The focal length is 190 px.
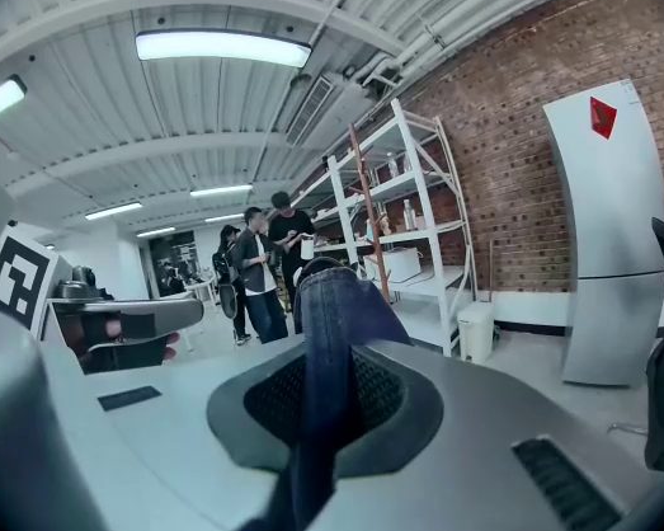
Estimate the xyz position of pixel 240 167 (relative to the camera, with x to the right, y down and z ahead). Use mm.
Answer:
(-1786, -1869, 3208)

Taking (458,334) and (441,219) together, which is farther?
(441,219)

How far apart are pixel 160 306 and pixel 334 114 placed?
247.6 centimetres

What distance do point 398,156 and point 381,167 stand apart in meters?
0.304

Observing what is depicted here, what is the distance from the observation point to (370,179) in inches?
86.70

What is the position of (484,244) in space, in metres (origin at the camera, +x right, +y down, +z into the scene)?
(1.319, -0.150, 1.400)

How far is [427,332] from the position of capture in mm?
1520

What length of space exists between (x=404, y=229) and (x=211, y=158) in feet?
10.461

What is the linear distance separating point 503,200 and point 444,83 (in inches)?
46.53

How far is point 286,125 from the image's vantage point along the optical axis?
90.26 inches

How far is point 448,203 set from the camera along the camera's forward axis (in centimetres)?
158.4

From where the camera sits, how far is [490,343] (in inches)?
45.07

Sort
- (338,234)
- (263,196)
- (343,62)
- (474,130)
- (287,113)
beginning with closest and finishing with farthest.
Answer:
(474,130) → (343,62) → (287,113) → (338,234) → (263,196)

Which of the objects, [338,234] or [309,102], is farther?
[338,234]

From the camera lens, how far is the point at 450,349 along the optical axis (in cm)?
128.0

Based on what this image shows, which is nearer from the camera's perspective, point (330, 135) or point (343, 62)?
point (343, 62)

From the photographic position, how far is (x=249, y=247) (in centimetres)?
177.3

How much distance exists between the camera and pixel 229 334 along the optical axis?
2.781m

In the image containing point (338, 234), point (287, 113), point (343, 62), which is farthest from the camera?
point (338, 234)

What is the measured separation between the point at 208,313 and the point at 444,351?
4.571 meters

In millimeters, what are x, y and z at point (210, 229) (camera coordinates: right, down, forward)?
(-3628, -1005, 5079)

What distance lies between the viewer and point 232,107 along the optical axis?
1639mm

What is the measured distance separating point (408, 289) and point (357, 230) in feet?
4.954
